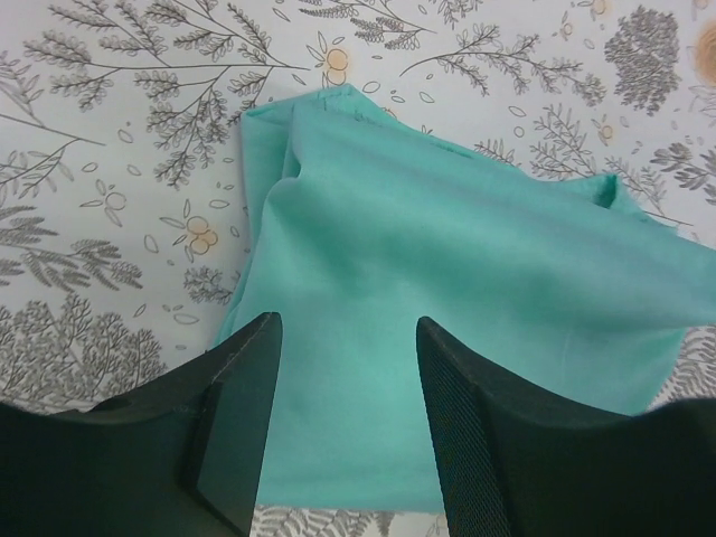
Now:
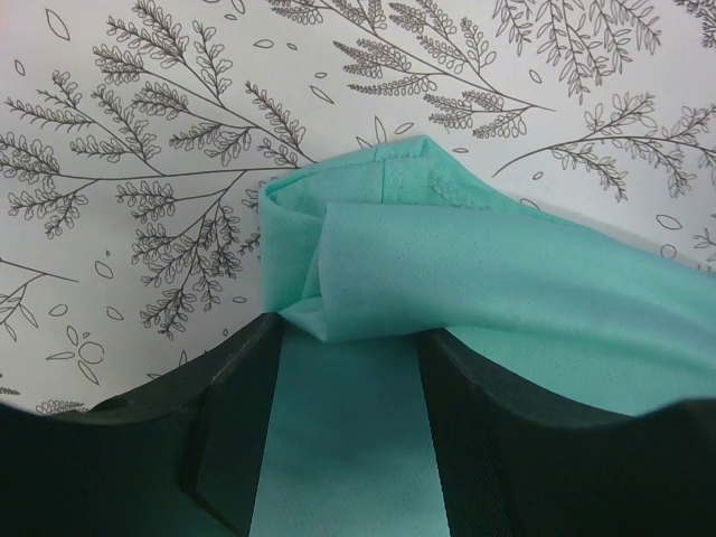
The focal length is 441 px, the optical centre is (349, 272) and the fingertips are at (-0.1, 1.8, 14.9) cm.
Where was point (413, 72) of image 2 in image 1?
[342, 2]
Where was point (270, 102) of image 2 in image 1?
[245, 18]
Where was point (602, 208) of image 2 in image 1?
[473, 100]
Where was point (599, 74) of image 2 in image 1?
[463, 10]
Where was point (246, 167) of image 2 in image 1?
[230, 63]
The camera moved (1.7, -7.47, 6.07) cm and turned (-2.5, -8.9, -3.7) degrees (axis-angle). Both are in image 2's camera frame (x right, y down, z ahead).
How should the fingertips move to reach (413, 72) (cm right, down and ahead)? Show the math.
Same point in image 1: (342, 2)
Lens distortion: small
Without the rotation = (342, 2) rotated by (2.5, 8.9, 3.7) degrees = (431, -27)
Parallax in y = -27 - 72 = -99 px
Pixels from centre = -27 - 272 = -299 px
Depth = (focal length × move down - pixels from centre × move ahead) / parallax = (441 × (-7.47) - (-299) × 6.07) / (-99) = (-3294.27 - (-1814.93)) / (-99) = -1479.34 / (-99) = 14.9 cm
Right of the camera = (x - centre x) × depth / focal length = (413 - 349) × 14.9 / 441 = 2.2 cm
Down from the camera = (y - centre y) × depth / focal length = (72 - 272) × 14.9 / 441 = -6.8 cm
From the fingertips = (right, down, depth) - fingertips = (2.2, -6.8, 14.9) - (-0.1, 1.8, 14.9) = (2.3, -8.6, 0.0) cm
Is that point where the fingertips would close? no
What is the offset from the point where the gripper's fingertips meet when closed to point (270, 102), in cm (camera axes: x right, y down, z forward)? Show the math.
Same point in image 1: (245, 18)
Lens distortion: small
Without the rotation = (245, 18) rotated by (2.5, 8.9, 3.7) degrees = (331, -7)
Parallax in y = -7 - 102 = -109 px
Pixels from centre = -7 - 272 = -279 px
Depth = (focal length × move down - pixels from centre × move ahead) / parallax = (441 × (-7.47) - (-279) × 6.07) / (-109) = (-3294.27 - (-1693.53)) / (-109) = -1600.74 / (-109) = 14.7 cm
Right of the camera = (x - centre x) × depth / focal length = (270 - 349) × 14.7 / 441 = -2.6 cm
Down from the camera = (y - centre y) × depth / focal length = (102 - 272) × 14.7 / 441 = -5.7 cm
From the fingertips = (right, down, depth) - fingertips = (-2.6, -5.7, 14.7) - (-0.1, 1.8, 14.9) = (-2.5, -7.5, -0.2) cm
Is that point where the fingertips would close? no
